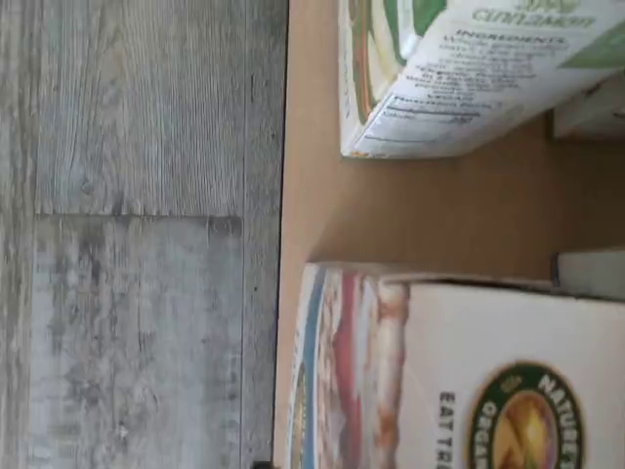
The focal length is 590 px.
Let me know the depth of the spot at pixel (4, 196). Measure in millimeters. The camera is 379mm from the spot at pixel (4, 196).
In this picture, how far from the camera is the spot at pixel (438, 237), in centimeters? Close to 30.9cm.
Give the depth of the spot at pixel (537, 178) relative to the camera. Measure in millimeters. Roughly 313mm from the viewpoint.
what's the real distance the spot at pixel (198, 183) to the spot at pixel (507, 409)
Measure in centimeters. Just about 31.0cm.
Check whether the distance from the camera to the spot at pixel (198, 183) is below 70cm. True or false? true
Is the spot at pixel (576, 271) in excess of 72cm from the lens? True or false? false
